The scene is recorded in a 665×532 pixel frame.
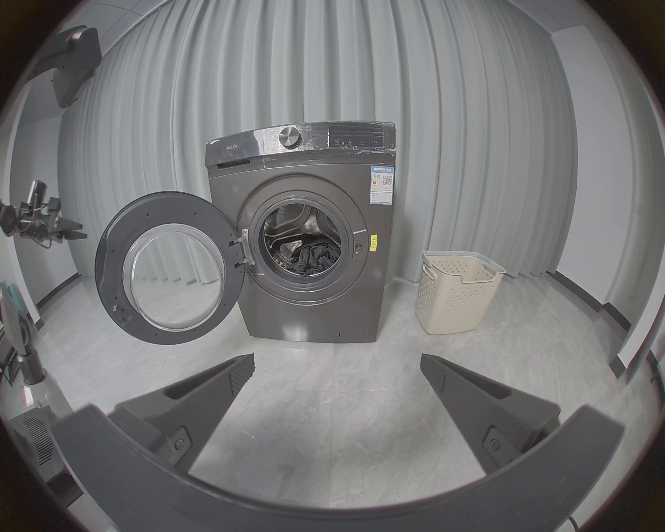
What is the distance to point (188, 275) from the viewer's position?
48.34 inches

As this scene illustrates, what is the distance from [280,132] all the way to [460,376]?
1.909 feet

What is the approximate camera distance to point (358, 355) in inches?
28.22

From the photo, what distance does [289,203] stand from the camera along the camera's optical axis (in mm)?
514

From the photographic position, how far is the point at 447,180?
93.8 centimetres

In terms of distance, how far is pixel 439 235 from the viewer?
1090mm

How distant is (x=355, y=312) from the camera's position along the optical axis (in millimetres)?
678

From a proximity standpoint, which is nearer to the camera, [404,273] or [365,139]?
[365,139]

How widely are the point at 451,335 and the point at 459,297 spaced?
23.3cm

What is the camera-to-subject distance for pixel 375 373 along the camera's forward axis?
63.1 centimetres

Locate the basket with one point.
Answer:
(457, 291)

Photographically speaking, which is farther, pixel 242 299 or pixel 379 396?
pixel 242 299

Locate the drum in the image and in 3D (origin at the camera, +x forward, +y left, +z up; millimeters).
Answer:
[296,216], at (792, 162, 223)

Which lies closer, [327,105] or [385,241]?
[385,241]

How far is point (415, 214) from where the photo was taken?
1.06 m

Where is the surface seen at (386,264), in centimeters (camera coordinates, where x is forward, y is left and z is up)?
(58.6, -17.9, 0.5)

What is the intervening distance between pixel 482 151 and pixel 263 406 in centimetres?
172.6

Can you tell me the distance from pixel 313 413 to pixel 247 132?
905 mm

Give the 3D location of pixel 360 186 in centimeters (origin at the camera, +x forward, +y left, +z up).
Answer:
(48.2, -7.7, 22.6)
